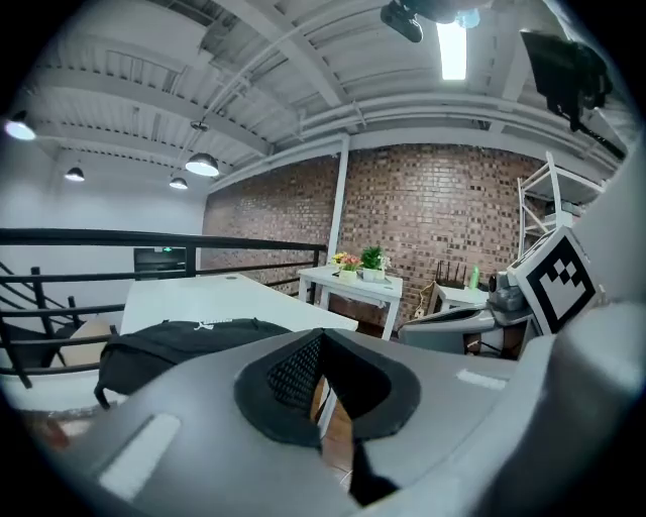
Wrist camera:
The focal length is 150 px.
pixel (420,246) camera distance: 1516 millimetres
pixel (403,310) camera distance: 1612 millimetres
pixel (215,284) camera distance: 648 millimetres
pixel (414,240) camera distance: 1549 millimetres
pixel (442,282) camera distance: 1240 millimetres
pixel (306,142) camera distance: 2206 millimetres
